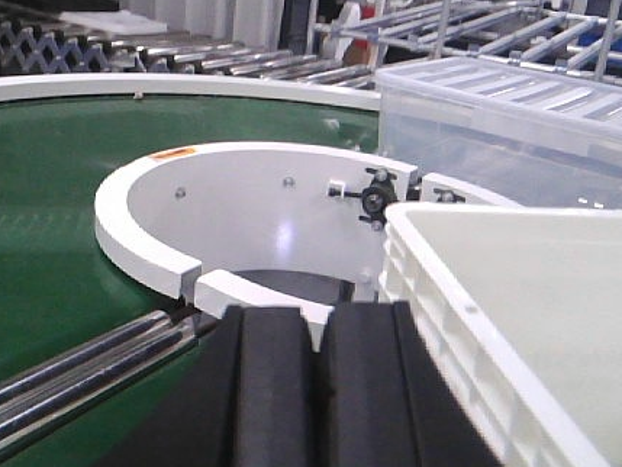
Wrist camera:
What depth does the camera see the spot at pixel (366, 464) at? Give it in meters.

0.087 m

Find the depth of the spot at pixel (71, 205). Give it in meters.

1.017 m

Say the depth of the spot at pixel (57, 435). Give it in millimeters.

580 mm

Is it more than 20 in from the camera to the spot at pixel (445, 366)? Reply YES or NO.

NO

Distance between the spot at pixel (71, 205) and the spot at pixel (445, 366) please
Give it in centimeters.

74.6 cm

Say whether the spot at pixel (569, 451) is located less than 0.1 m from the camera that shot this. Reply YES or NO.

NO

